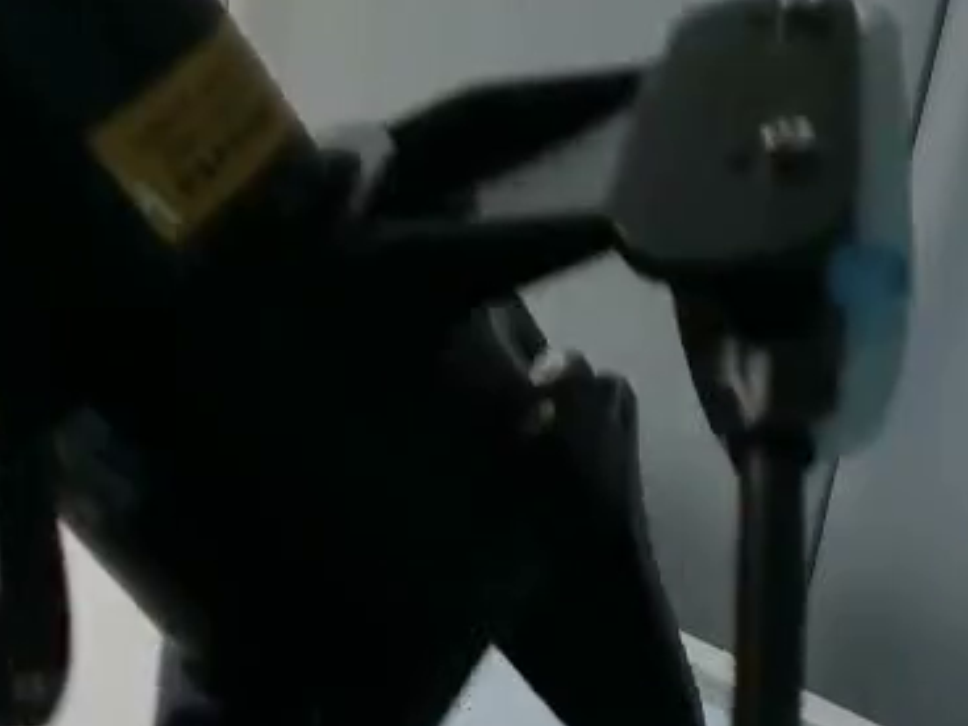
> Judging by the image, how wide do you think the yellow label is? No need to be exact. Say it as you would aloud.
fifteen millimetres
